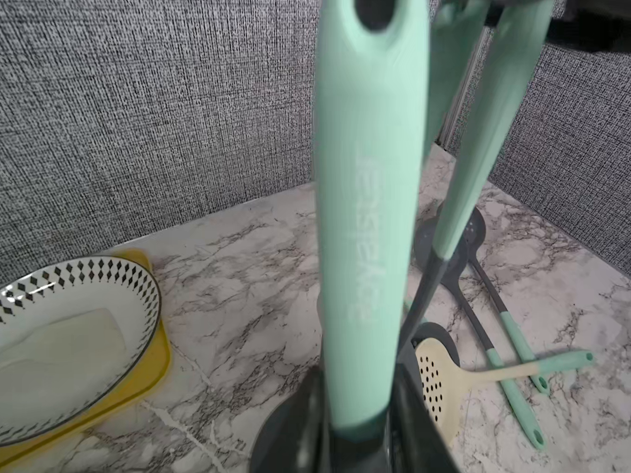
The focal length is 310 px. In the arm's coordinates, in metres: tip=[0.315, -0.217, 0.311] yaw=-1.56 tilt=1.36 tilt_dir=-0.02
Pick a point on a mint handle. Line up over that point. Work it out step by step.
Mint handle: pixel (368, 207)
Going straight down, the gripper lands at: (351, 377)
Offset right in the image ≈ -0.007 m, after correcting for the viewing angle (in raw pixels, the point is right of the landing spot)
Offset up in the image ≈ -0.003 m
Image right, in the arm's axes = (cos(yaw), sin(yaw)) = (cos(-1.56), sin(-1.56)) = (0.011, -1.000)
Image up, in the arm's axes = (-sin(yaw), cos(yaw)) = (1.000, 0.011)
Move = offset right · image right + offset up · image up = -0.007 · (0.011, -1.000) + (-0.003) · (1.000, 0.011) = (-0.003, 0.007) m
Target = tip + move = (0.315, -0.217) + (-0.003, 0.007) = (0.312, -0.210) m
Distance to move = √((-0.003)² + 0.007²) = 0.008 m
Lined up already (within 0.02 m)? 0.008 < 0.02, so yes
